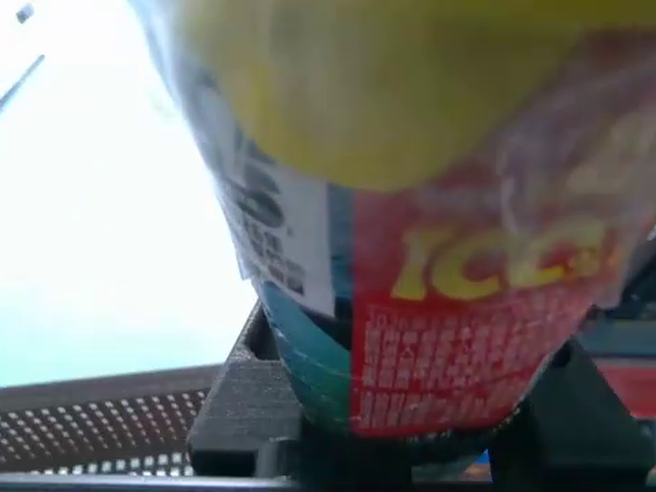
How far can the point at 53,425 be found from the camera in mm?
335

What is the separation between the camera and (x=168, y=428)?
0.35 m

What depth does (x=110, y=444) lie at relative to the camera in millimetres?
353

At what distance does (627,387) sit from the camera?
27.5 cm

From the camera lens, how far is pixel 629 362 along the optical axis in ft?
0.89

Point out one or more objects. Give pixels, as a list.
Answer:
- canister (453, 301)

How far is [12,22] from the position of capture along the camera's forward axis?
5.436 feet
